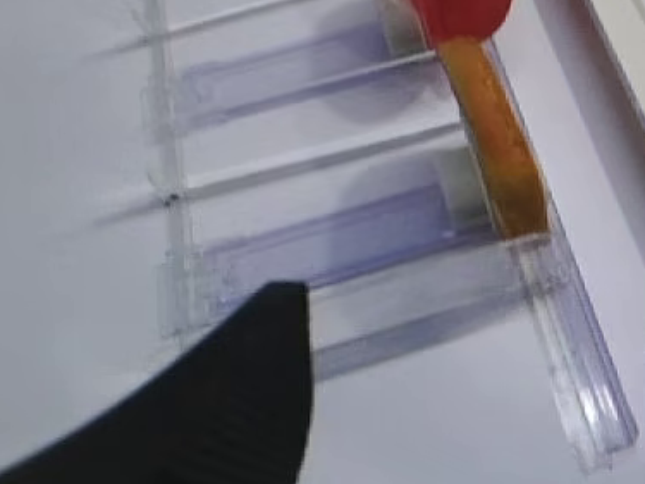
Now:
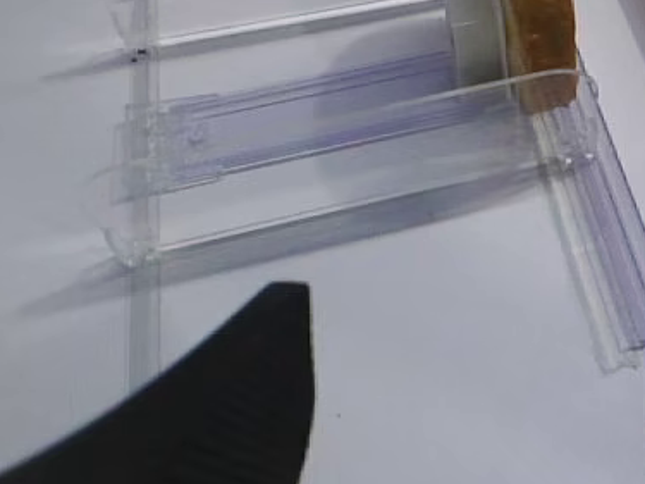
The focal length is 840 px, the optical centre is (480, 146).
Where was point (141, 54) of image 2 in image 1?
[173, 198]
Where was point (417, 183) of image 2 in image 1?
[420, 311]
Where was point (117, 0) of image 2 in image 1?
[147, 145]
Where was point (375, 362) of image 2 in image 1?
[395, 479]
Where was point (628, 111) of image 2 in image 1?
[597, 233]
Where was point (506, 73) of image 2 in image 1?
[490, 214]
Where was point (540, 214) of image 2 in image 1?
[526, 330]
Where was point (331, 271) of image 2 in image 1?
[352, 397]
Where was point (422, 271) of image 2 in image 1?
[429, 394]
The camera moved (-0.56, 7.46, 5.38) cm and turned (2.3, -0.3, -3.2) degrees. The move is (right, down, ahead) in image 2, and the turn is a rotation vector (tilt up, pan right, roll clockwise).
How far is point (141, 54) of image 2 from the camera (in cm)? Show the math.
Match in image 1: (173, 198)
Lens distortion: small
Without the rotation = (173, 198) rotated by (-2.3, 0.3, 3.2) degrees = (174, 215)
Disparity in y = 215 - 54 = 161 px
Pixels from centre = 215 - 146 = 69 px
Depth = (focal length · move down - pixels from centre · move ahead) / disparity = (840 · 7.46 - 69 · 5.38) / 161 = (6266.4 - 371.22) / 161 = 5895.18 / 161 = 36.6 cm
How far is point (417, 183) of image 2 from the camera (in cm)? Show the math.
Match in image 1: (420, 311)
Lens distortion: small
Without the rotation = (420, 311) rotated by (-2.3, 0.3, 3.2) degrees = (414, 343)
Disparity in y = 343 - 183 = 160 px
Pixels from centre = 343 - 146 = 197 px
Depth = (focal length · move down - pixels from centre · move ahead) / disparity = (840 · 7.46 - 197 · 5.38) / 160 = (6266.4 - 1059.86) / 160 = 5206.54 / 160 = 32.5 cm
